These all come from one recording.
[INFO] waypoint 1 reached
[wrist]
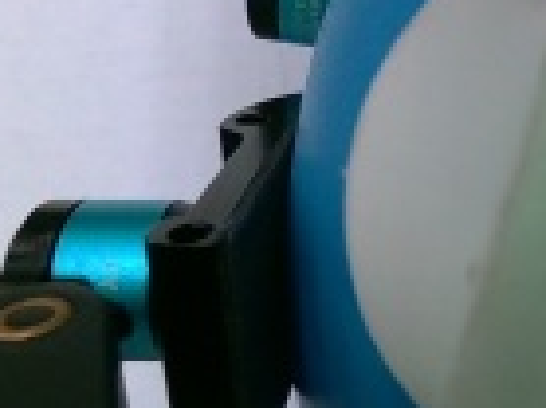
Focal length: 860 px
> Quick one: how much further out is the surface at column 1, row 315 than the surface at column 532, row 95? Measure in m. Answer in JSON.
{"result_m": 0.020}
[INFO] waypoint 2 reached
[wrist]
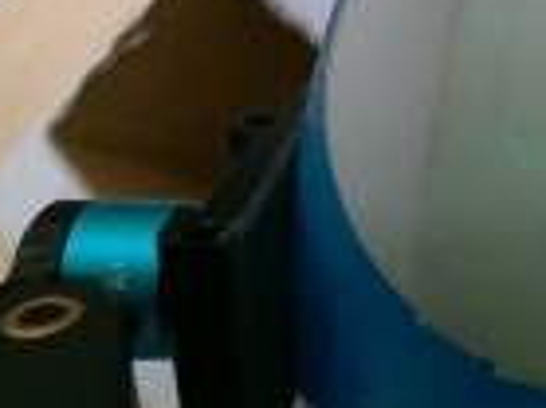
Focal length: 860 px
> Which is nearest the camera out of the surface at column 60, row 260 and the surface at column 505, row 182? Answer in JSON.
{"result": "surface at column 505, row 182"}
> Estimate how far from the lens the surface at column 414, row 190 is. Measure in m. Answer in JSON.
{"result_m": 0.067}
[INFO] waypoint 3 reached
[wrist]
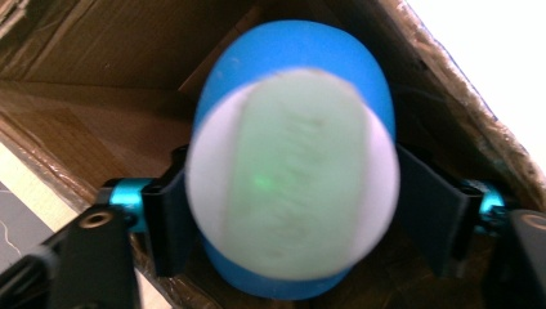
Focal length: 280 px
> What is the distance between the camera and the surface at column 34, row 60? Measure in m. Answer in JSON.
{"result_m": 0.093}
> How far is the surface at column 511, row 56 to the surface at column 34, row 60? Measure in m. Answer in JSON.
{"result_m": 0.294}
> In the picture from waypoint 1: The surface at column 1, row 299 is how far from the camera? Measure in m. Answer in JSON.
{"result_m": 0.081}
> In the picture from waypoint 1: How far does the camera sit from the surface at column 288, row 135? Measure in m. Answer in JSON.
{"result_m": 0.104}
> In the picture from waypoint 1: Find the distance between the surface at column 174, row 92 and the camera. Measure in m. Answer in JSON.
{"result_m": 0.411}
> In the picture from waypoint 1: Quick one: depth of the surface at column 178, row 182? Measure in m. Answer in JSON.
{"result_m": 0.415}
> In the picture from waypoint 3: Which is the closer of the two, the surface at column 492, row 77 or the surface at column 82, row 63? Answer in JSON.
{"result": "surface at column 82, row 63"}
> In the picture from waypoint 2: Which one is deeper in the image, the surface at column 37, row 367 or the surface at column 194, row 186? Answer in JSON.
{"result": "surface at column 194, row 186"}
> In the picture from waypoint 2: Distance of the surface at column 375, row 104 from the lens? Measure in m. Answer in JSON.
{"result_m": 0.071}
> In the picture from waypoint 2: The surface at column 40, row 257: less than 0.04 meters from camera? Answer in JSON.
{"result": false}
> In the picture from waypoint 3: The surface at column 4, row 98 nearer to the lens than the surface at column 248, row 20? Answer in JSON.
{"result": true}
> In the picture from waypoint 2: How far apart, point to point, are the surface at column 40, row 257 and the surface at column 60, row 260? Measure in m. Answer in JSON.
{"result_m": 0.002}
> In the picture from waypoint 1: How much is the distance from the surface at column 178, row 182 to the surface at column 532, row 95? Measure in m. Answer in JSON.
{"result_m": 0.360}
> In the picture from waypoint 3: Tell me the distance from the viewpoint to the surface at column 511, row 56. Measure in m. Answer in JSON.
{"result_m": 0.214}
